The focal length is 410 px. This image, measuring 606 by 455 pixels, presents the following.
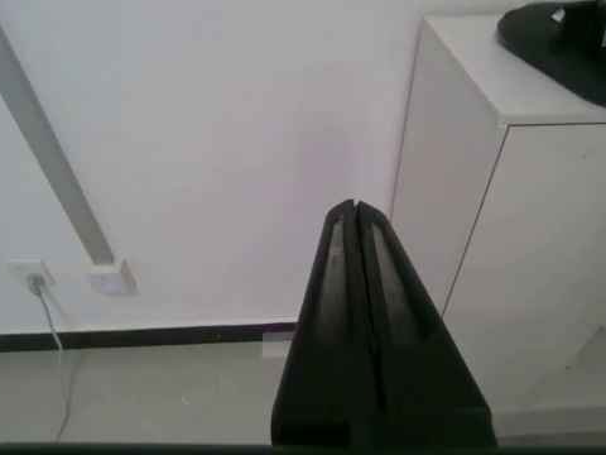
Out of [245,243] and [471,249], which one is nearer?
[471,249]

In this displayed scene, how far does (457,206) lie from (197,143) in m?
0.401

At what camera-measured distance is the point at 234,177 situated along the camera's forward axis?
26.94 inches

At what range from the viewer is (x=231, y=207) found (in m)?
0.727

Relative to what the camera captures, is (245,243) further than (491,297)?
Yes

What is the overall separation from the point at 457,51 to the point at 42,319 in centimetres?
97.2

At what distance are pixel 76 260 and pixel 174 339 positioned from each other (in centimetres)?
29.2

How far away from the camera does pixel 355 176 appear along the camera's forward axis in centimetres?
68.5

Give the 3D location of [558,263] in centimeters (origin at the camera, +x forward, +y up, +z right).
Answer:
(44.4, -4.0, 28.2)

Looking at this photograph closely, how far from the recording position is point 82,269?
0.820 meters

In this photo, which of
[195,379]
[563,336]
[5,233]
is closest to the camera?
[563,336]

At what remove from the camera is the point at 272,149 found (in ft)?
2.132

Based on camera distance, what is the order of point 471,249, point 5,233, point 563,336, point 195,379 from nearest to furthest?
point 471,249 < point 563,336 < point 5,233 < point 195,379

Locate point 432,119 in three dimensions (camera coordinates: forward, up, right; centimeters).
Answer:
(49.5, 13.0, 15.6)

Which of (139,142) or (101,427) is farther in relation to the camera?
(101,427)

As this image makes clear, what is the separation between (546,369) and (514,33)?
1.667 ft

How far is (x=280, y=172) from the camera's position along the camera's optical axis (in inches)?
26.72

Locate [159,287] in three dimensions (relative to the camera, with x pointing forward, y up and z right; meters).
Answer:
(0.866, -0.124, -0.296)

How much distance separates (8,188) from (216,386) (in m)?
0.557

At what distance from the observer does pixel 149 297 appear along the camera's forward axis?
0.888 metres

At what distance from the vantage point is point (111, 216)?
73.5 cm

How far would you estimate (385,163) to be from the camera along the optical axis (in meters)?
0.668

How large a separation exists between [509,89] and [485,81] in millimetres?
23
